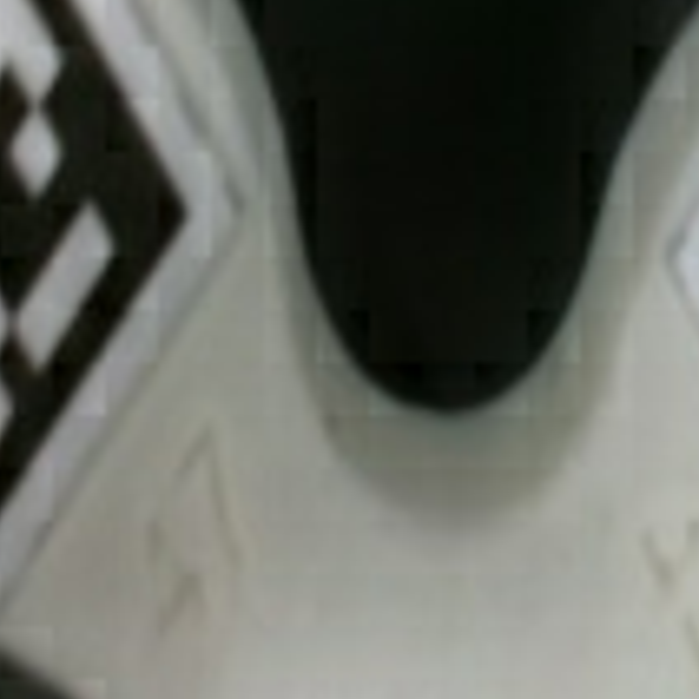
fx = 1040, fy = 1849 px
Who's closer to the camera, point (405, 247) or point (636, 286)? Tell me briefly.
Should be point (636, 286).
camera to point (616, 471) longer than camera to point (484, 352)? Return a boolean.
false
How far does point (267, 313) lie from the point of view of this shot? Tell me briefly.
Approximately 72 millimetres.
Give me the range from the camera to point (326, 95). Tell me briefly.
Maybe 110 millimetres.
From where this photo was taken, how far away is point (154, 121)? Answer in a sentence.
The depth is 68 millimetres.
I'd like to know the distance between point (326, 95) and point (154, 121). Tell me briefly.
Just about 43 millimetres.
